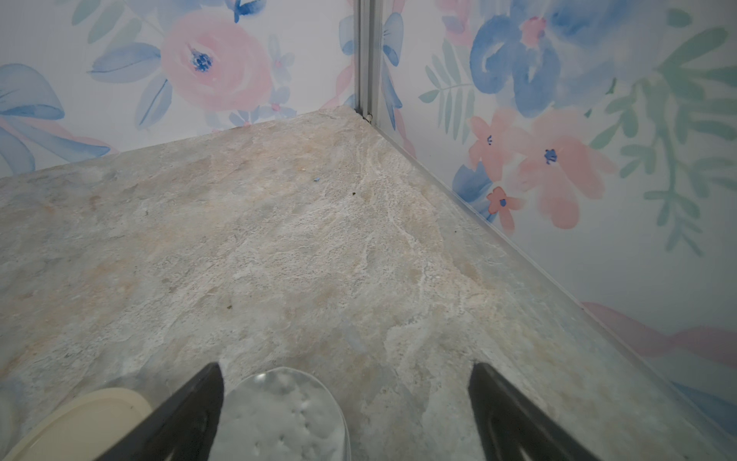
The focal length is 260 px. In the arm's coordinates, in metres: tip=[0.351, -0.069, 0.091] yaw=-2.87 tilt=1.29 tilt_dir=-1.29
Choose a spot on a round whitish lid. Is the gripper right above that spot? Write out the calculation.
Round whitish lid: pixel (93, 421)
Going straight down, the gripper lands at: (358, 433)
Error right in the picture ≈ -0.145 m
Error up in the picture ≈ 0.001 m
Picture right, in the arm's axes = (cos(yaw), sin(yaw)) = (cos(-2.87), sin(-2.87)) = (-0.963, -0.268)
Picture up, in the arm's axes = (-sin(yaw), cos(yaw)) = (0.268, -0.963)
Move = error right · picture right + error up · picture up = -0.145 · (-0.963, -0.268) + 0.001 · (0.268, -0.963) = (0.140, 0.038) m
Target = tip + move = (0.351, -0.069) + (0.140, 0.038) = (0.491, -0.031) m
Length of the move = √(0.140² + 0.038²) = 0.145 m
Lined up (within 0.02 m)? 0.145 ≥ 0.02, so no
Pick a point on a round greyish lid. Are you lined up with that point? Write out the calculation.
Round greyish lid: pixel (282, 420)
Going straight down, the gripper lands at: (358, 433)
Error right in the picture ≈ -0.045 m
Error up in the picture ≈ 0.006 m
Picture right, in the arm's axes = (cos(yaw), sin(yaw)) = (cos(-2.87), sin(-2.87)) = (-0.963, -0.268)
Picture up, in the arm's axes = (-sin(yaw), cos(yaw)) = (0.268, -0.963)
Move = error right · picture right + error up · picture up = -0.045 · (-0.963, -0.268) + 0.006 · (0.268, -0.963) = (0.045, 0.006) m
Target = tip + move = (0.351, -0.069) + (0.045, 0.006) = (0.396, -0.063) m
Length of the move = √(0.045² + 0.006²) = 0.045 m
Lined up (within 0.02 m)? 0.045 ≥ 0.02, so no
